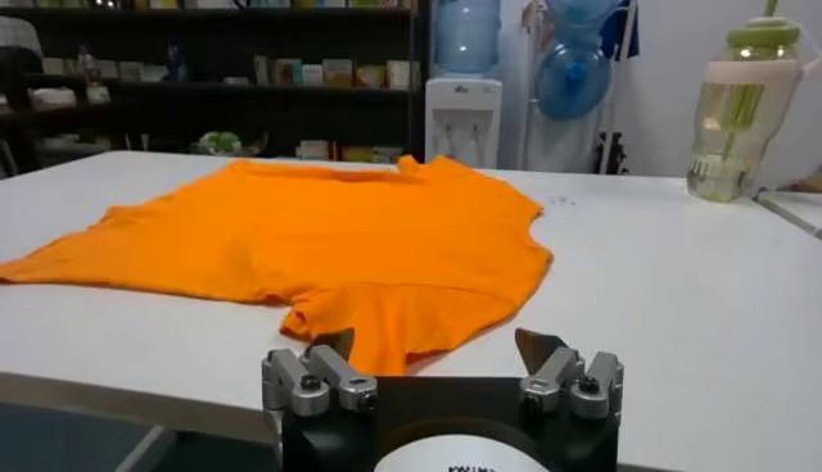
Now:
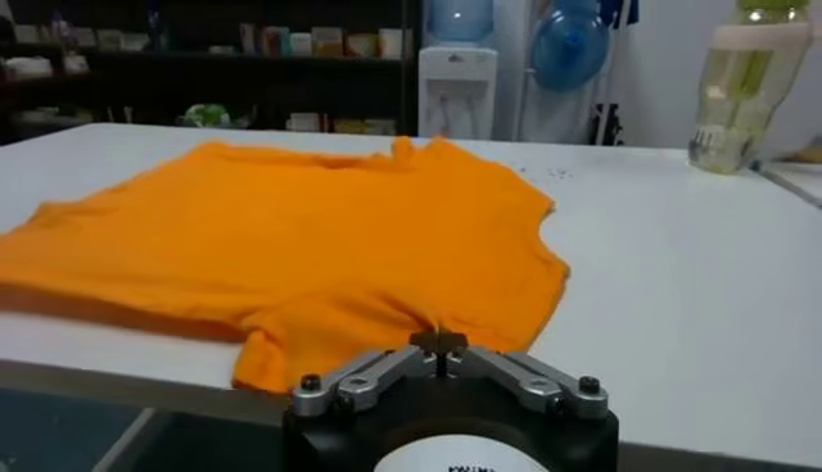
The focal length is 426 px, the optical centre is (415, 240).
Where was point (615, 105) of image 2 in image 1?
[619, 134]
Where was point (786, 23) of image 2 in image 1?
[775, 60]
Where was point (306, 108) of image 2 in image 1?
[315, 136]
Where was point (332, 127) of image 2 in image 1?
[340, 155]
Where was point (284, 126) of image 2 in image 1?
[294, 153]
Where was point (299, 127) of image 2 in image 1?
[309, 154]
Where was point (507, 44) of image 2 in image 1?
[512, 75]
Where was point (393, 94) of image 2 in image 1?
[401, 123]
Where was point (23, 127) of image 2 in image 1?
[43, 154]
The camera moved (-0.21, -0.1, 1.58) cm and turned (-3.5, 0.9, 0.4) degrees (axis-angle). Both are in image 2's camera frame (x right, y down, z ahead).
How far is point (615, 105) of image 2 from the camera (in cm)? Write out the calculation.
In image 1: (619, 134)
Lens distortion: small
Without the rotation = (619, 134) rotated by (3.5, -0.9, -0.4) degrees = (613, 105)
Shift in x = 613 − 615 = -2 px, too small to triangulate
Depth ≈ 176.8 cm
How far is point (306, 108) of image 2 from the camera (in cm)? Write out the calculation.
In image 1: (315, 136)
Lens distortion: small
Without the rotation = (315, 136) rotated by (3.5, -0.9, -0.4) degrees = (305, 108)
Shift in x = 305 − 306 = -1 px, too small to triangulate
Depth ≈ 208.8 cm
